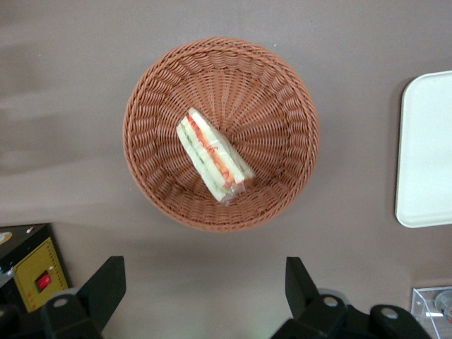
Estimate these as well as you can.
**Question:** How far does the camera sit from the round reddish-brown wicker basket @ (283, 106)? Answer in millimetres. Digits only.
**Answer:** 428

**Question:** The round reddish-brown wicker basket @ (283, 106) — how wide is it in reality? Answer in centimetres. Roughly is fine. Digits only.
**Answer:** 29

